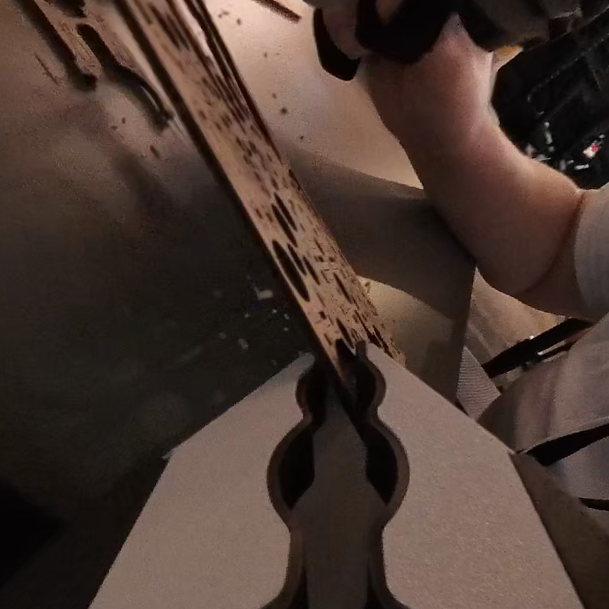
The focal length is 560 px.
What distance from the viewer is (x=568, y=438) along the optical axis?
0.908ft

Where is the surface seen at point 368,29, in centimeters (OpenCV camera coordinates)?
(2.8, -10.7, 25.0)

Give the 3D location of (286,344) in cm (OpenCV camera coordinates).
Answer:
(-0.6, 1.9, 22.3)

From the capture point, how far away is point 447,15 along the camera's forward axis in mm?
224

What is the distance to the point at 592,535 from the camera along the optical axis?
0.237ft

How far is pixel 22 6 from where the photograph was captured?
212 mm

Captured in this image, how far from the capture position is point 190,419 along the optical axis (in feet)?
0.560

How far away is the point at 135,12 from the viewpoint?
12.3cm

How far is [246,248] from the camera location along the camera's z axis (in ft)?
0.773

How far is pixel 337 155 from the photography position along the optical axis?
0.342m

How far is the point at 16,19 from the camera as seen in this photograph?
20.7 cm

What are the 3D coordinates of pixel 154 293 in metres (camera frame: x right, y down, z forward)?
(-0.047, -0.001, 0.188)
